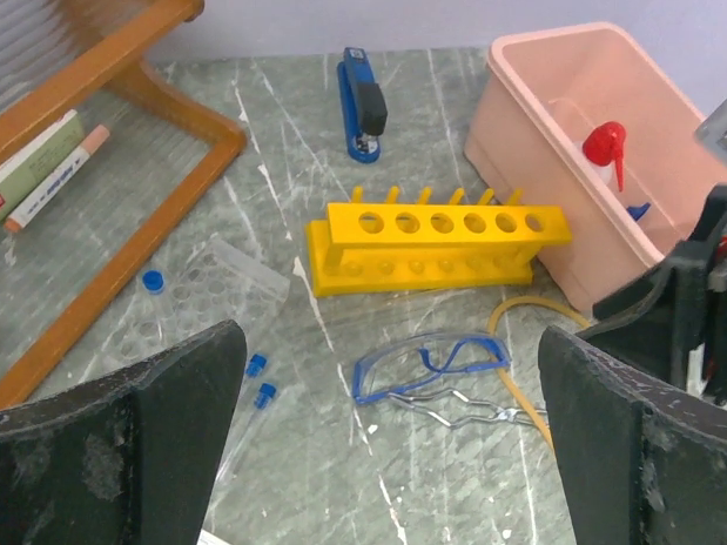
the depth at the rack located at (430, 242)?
42.7 cm.

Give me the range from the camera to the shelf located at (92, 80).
34.7 cm.

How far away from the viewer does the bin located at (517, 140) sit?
50.2 cm.

